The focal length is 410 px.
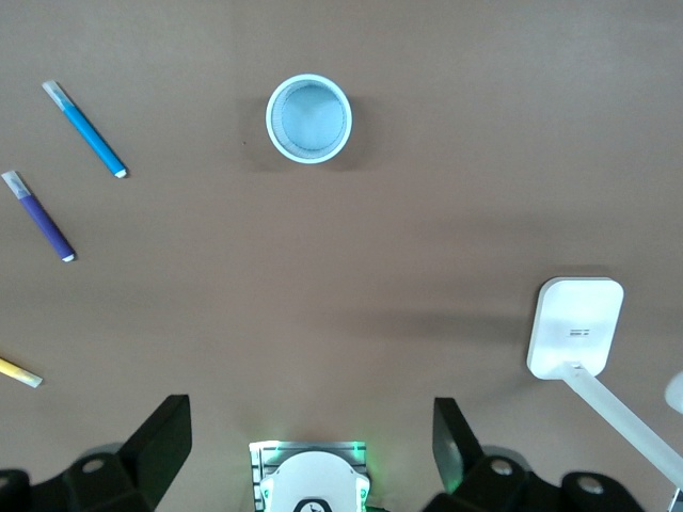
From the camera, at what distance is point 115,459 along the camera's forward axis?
0.354 feet

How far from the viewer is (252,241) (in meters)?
0.575

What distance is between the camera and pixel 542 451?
70.7 centimetres

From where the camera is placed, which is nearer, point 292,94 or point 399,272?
point 292,94

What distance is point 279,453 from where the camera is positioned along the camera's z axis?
0.697 metres

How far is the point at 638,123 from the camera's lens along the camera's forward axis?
53.2 centimetres

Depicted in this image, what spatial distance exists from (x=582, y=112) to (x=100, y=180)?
0.634 m

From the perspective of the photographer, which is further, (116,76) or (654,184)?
(654,184)

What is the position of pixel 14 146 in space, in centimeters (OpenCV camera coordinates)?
(-42.4, -14.3, 52.6)

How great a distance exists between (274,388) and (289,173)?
34.0 centimetres

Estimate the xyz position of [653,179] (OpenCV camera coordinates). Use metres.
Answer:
(0.422, -0.106, 0.557)

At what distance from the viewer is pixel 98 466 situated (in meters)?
0.105

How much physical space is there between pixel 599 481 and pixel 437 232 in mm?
493

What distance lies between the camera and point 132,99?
1.676 feet

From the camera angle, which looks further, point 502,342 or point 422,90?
point 502,342

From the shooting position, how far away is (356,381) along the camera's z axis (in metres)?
0.652

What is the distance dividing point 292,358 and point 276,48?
432 millimetres
